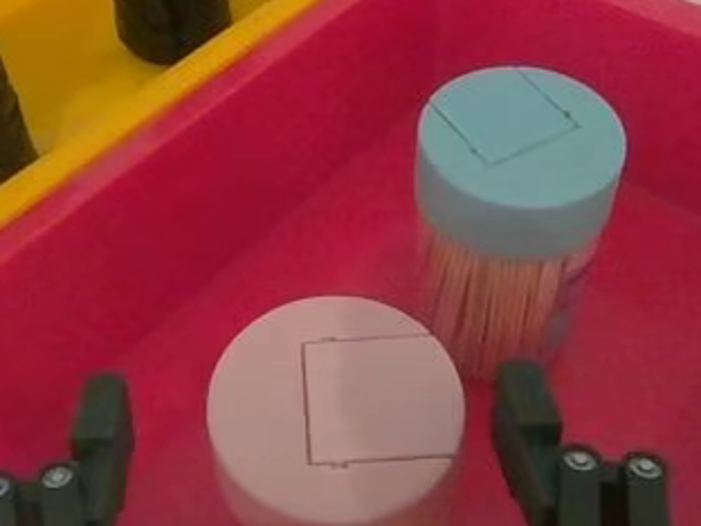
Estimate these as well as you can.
Compared with the pink-lidded jar at (338, 452), is the blue-lidded jar at (517, 198) closer to the camera? Format: JSON
=> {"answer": false}
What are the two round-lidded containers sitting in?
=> A red bin
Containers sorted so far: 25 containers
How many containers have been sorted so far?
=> 25 containers
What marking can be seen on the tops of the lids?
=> Each lid has thin lines forming a squarish flap outline that runs to its edge.
Estimate the camera's range to the surface at (349, 243). Answer in m. Roughly is fine. Format: JSON
=> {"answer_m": 0.29}
What's the distance from my viewpoint to the surface at (454, 133) in m? Roughly is fine. Format: JSON
=> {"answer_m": 0.21}
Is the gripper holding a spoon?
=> No, there is no spoon in the gripper.
Let me know the depth of the surface at (28, 46). Answer in m. Roughly is fine. Format: JSON
=> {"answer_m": 0.35}
